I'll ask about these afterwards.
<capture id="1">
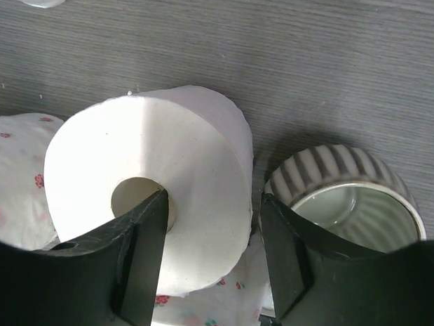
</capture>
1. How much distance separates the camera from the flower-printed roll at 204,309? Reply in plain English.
That's 15.7cm.
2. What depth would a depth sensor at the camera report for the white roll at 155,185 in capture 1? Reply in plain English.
Somewhere near 13.5cm.
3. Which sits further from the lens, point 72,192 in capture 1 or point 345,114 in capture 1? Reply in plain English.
Farther: point 345,114 in capture 1
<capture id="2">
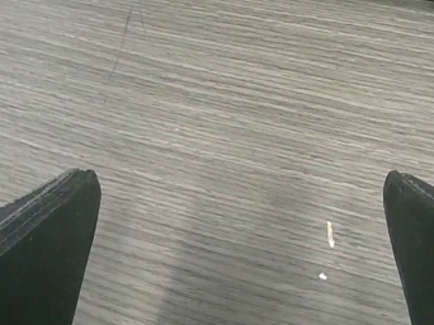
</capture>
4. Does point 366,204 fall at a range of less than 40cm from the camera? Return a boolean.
true
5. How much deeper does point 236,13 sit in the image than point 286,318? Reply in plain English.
Around 6.7cm, I think.
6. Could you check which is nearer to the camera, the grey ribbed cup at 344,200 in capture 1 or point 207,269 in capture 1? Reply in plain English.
Point 207,269 in capture 1, it seems.
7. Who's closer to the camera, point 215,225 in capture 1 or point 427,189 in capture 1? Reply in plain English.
That's point 215,225 in capture 1.
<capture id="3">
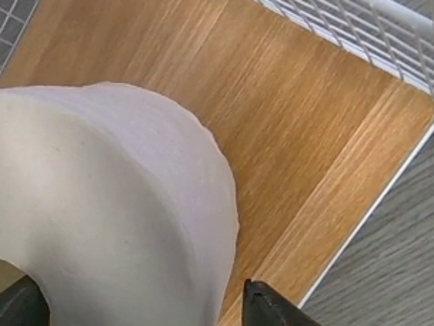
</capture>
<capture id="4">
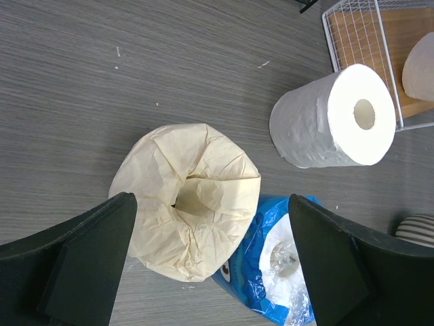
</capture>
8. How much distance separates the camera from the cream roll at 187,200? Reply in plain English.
The depth is 20.6cm.
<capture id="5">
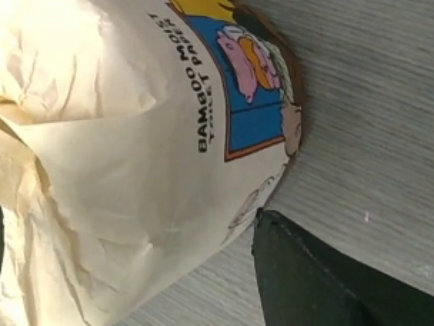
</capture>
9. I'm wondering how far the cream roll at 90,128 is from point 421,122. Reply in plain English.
Around 13.7cm, point to point.
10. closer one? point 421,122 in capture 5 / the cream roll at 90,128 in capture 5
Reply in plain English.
The cream roll at 90,128 in capture 5, I think.
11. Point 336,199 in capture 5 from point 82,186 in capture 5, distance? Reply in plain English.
roughly 13.0cm
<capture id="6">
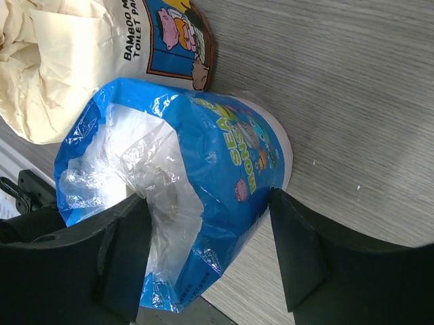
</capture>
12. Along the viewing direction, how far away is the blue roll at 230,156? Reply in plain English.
It's 10.4cm away.
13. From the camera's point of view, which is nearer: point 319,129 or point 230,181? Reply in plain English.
Closer: point 230,181
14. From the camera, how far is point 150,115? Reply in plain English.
Close to 10.2cm.
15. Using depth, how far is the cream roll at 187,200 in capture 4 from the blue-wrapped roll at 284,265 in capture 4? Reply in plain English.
Around 9.9cm, point to point.
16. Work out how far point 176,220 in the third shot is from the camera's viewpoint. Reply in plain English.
Maybe 12.1cm.
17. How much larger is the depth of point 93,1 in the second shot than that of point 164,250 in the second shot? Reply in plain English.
Close to 6.5cm.
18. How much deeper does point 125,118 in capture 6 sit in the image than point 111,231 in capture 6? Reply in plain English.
Around 2.1cm, I think.
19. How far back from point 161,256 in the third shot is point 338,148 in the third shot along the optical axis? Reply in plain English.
Around 9.5cm, I think.
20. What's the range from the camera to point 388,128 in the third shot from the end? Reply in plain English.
About 30.5cm.
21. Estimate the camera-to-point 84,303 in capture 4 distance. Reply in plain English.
It's roughly 8.6cm from the lens.
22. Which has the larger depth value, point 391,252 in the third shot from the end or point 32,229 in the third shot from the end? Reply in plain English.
Point 32,229 in the third shot from the end sits farther back.
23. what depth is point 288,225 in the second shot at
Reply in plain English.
Estimated at 20.4cm.
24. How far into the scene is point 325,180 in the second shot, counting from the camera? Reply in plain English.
It's about 21.1cm away.
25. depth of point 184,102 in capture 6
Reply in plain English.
The depth is 9.9cm.
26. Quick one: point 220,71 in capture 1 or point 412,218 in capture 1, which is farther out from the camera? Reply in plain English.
Point 220,71 in capture 1 sits farther back.
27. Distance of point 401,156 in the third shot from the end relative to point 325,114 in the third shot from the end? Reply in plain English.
About 31.4cm, straight-line.
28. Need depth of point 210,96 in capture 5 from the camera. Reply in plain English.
About 15.7cm from the camera.
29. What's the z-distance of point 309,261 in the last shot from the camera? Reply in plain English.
Maybe 8.5cm.
